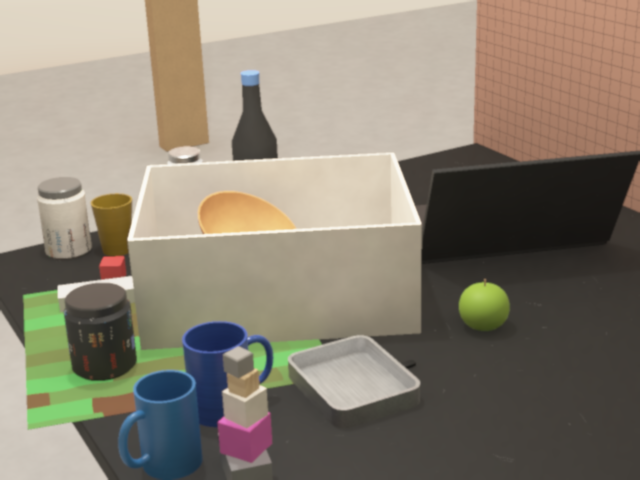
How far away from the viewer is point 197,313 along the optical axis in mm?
1468

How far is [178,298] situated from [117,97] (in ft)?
12.963

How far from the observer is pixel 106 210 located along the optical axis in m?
1.740

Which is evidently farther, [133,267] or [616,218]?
[616,218]

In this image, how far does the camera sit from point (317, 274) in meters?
1.456

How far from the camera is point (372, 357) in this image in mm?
1438

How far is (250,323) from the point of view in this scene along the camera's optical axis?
1480 mm

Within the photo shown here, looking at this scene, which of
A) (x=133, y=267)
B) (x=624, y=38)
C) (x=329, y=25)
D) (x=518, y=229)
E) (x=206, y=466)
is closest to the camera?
(x=206, y=466)

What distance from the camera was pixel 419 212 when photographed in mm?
1886

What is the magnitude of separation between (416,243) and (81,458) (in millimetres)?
1310

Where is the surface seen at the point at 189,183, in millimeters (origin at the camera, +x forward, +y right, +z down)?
(1702, -212, -92)

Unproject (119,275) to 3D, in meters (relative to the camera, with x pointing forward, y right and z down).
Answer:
(1.678, -0.321, 0.057)

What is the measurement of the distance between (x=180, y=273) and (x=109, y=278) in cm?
28.0

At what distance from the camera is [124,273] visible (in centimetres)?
170.1

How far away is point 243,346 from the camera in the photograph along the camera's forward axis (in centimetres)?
128.2

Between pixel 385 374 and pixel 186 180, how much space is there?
51.0 centimetres
